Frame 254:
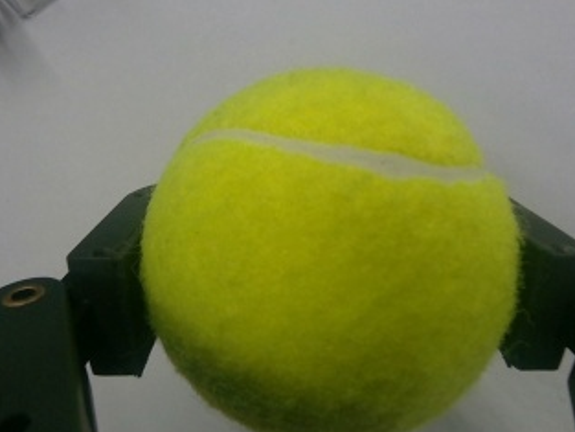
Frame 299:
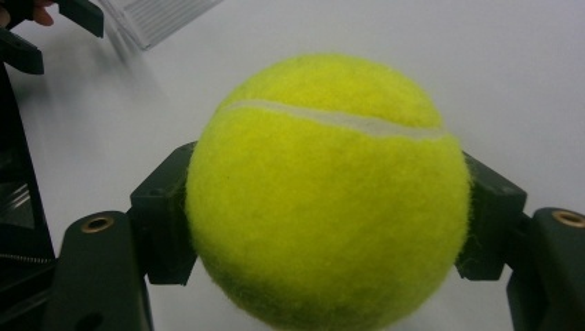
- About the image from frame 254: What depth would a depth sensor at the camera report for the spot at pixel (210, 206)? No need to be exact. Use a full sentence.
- The estimated depth of the spot at pixel (210, 206) from the camera is 6 cm.
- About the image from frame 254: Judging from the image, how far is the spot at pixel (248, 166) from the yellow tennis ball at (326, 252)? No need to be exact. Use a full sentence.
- The yellow tennis ball at (326, 252) lies at a distance from the spot at pixel (248, 166) of about 2 cm.
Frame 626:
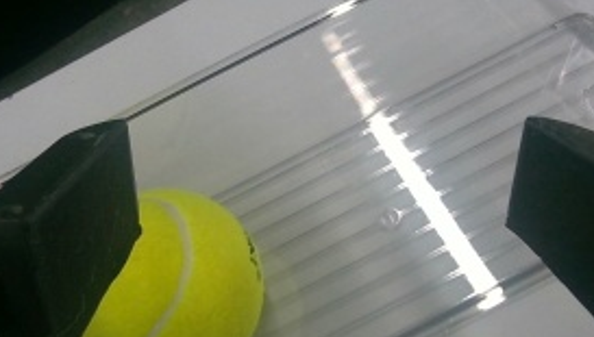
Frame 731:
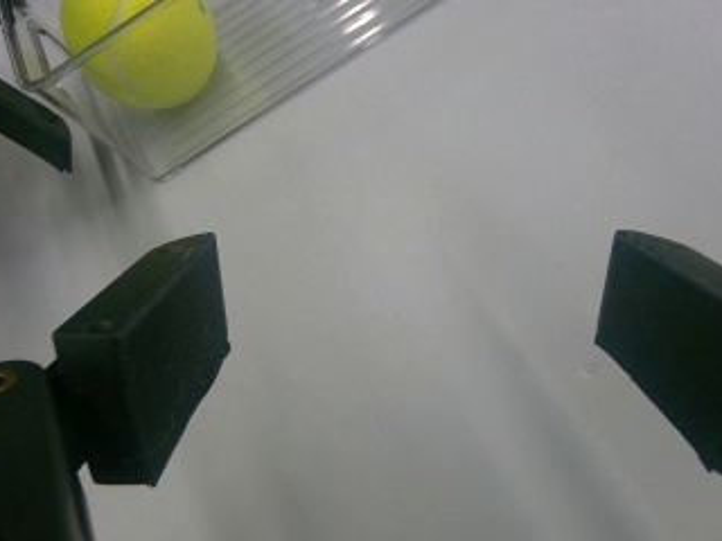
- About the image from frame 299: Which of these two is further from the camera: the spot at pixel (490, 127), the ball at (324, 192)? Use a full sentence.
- Of the pair the spot at pixel (490, 127) and the ball at (324, 192), the one farther out is the spot at pixel (490, 127).
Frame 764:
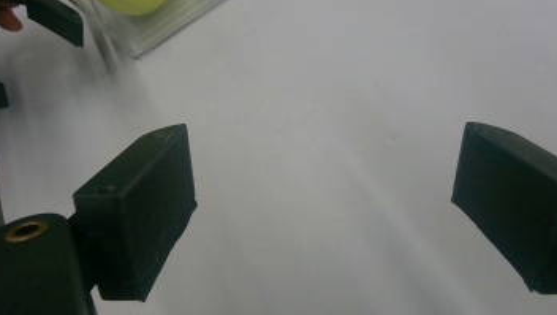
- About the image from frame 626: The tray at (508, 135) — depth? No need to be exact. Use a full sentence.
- The tray at (508, 135) has a depth from the camera of 20 cm.
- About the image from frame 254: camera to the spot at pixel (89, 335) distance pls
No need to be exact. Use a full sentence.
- The image puts the spot at pixel (89, 335) at a depth of 7 cm.
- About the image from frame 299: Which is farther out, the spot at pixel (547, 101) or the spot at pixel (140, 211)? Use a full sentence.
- Of the spot at pixel (547, 101) and the spot at pixel (140, 211), the one with the larger depth is the spot at pixel (547, 101).
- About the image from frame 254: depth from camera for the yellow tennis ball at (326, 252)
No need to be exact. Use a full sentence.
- The camera is separated from the yellow tennis ball at (326, 252) by 6 cm.
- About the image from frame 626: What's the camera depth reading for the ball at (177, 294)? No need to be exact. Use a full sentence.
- The range from the camera to the ball at (177, 294) is 14 cm.
